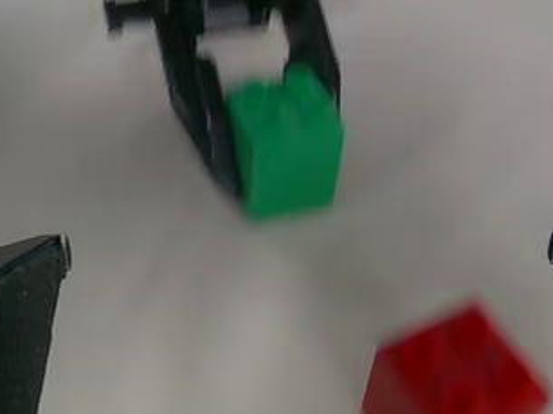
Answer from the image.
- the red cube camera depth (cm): 16.6
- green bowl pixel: Not visible
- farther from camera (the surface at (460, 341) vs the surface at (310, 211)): surface at (310, 211)
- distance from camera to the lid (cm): Lid not found
